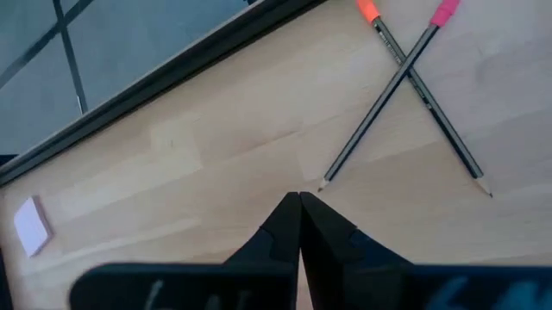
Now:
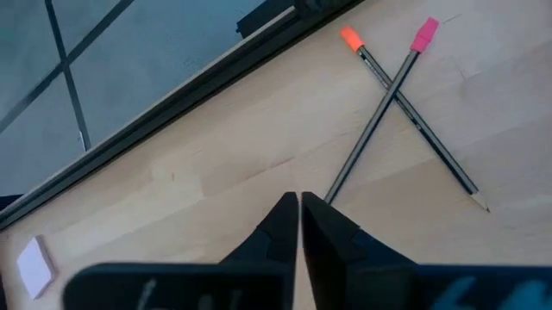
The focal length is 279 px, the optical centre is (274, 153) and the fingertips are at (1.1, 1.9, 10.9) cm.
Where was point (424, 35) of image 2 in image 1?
[446, 8]
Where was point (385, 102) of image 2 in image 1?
[397, 79]
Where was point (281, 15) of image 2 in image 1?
out of view
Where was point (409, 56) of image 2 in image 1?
[427, 30]
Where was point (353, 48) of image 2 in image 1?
[368, 19]
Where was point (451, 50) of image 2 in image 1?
[473, 25]
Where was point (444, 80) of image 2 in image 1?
[461, 59]
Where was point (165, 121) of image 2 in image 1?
[165, 87]
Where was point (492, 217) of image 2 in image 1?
[495, 203]
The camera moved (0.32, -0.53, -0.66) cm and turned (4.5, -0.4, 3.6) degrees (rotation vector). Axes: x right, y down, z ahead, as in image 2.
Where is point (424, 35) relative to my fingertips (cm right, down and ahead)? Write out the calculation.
Same point in image 1: (446, 8)
Lens distortion: small
With the camera's turn undone = (446, 8) rotated by (-4.5, 0.4, -3.6) degrees = (434, 24)
Shift in y = 24 - 35 = -11 px
Pixels from centre = 24 - 153 = -129 px
Depth = (focal length · move down - pixels from centre · move ahead) / shift = (279 · (-0.53) - (-129) · (-0.66)) / (-11) = (-147.87 - 85.14) / (-11) = -233.01 / (-11) = 21.2 cm
Right of the camera ≈ 11.6 cm
Down from the camera ≈ -9.1 cm
Offset = (right, down, depth) - fingertips = (11.6, -9.1, 21.2) - (1.1, 1.9, 10.9) = (10.5, -11.0, 10.3) cm
Would closing now pinch that exact spot? no
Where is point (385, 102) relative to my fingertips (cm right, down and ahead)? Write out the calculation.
Same point in image 1: (397, 79)
Lens distortion: small
With the camera's turn undone = (397, 79) rotated by (-4.5, 0.4, -3.6) degrees = (393, 94)
Shift in x = 393 - 385 = 8 px, too small to triangulate
Depth by eye ≈ 22.6 cm
Right of the camera = (x - centre x) · depth / focal length = (385 - 274) · 22.6 / 279 = 9.0 cm
Down from the camera = (y - centre y) · depth / focal length = (102 - 153) · 22.6 / 279 = -4.1 cm
Offset = (right, down, depth) - fingertips = (9.0, -4.1, 22.6) - (1.1, 1.9, 10.9) = (7.9, -6.0, 11.7) cm
Would closing now pinch that exact spot? no
